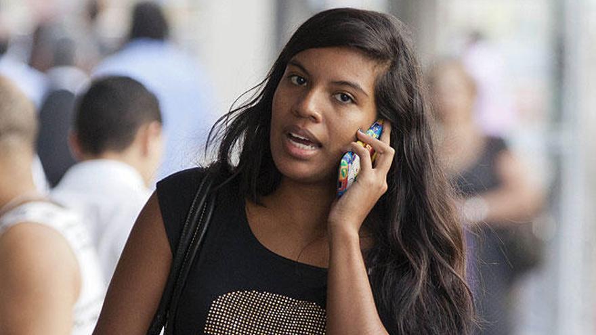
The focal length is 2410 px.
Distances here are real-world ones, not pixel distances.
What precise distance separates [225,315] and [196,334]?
3.1 inches

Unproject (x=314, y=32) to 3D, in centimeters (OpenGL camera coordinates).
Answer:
(4, 31, -562)

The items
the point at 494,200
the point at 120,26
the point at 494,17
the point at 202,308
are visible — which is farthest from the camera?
the point at 120,26

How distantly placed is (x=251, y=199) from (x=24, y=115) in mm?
2096

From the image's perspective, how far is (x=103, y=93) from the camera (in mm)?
9398

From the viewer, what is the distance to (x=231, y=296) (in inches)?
217

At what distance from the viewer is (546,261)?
16047mm

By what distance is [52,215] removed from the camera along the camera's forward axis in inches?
271

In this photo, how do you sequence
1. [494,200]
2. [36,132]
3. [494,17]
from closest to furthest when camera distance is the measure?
[36,132], [494,200], [494,17]

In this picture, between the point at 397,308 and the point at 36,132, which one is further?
the point at 36,132

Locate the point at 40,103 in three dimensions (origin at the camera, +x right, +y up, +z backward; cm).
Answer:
(-159, 39, -1487)

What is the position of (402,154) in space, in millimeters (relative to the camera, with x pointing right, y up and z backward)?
(260, 32, -5980)

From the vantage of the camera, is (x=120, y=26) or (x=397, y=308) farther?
(x=120, y=26)

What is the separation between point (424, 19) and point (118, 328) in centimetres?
1093

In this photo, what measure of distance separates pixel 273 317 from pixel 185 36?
15.6 metres

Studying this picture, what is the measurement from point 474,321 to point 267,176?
627 mm

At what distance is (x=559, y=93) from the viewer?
16.0 m

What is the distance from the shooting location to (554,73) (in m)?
16.1

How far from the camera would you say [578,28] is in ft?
51.4

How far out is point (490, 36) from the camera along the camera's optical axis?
17453mm

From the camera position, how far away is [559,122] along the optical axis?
16.0 m

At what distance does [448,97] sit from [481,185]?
1.60 ft

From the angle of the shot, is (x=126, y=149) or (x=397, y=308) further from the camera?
(x=126, y=149)
